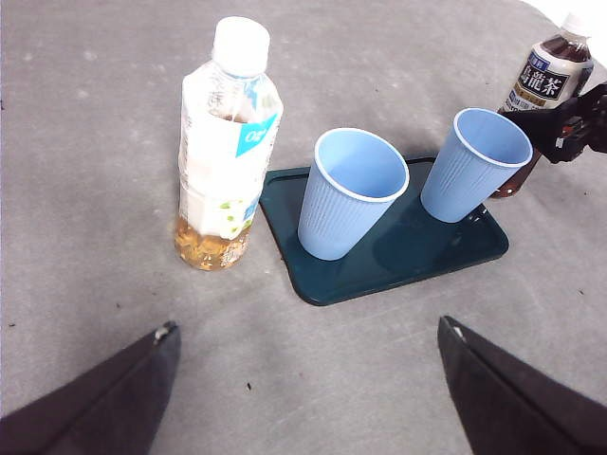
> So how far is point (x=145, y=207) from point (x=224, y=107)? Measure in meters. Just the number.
0.189
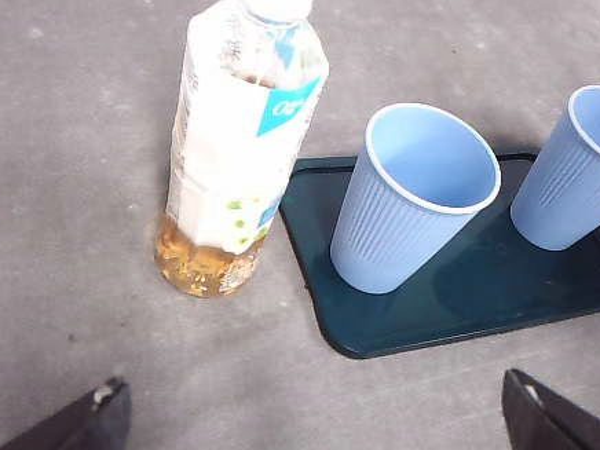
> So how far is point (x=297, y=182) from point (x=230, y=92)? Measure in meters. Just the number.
0.204
